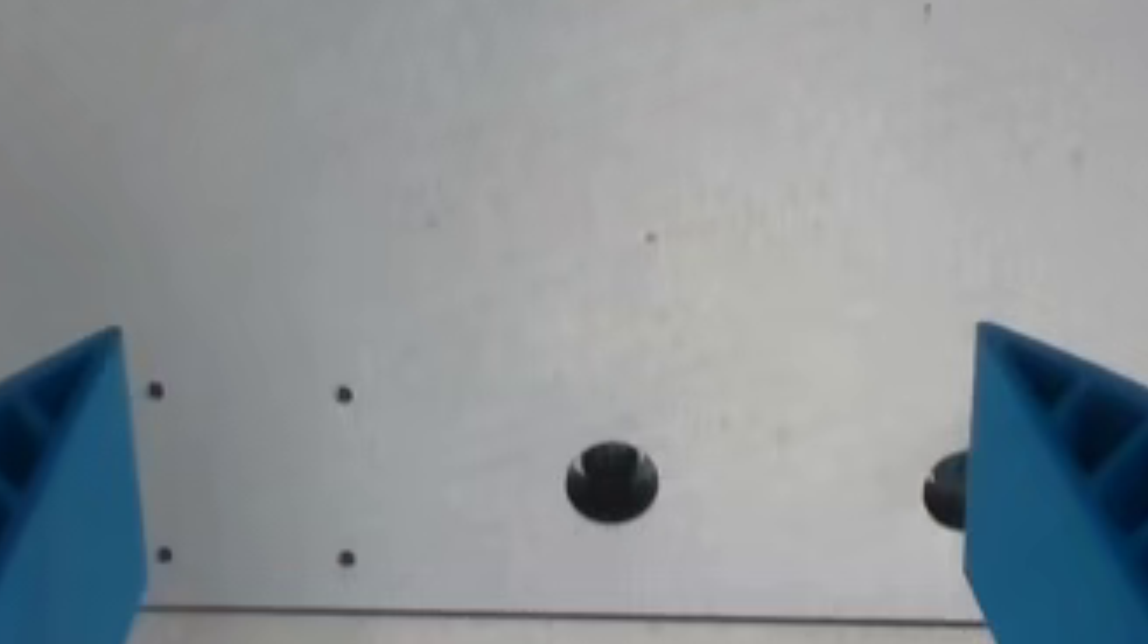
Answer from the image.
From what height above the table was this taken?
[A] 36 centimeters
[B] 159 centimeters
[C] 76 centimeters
A
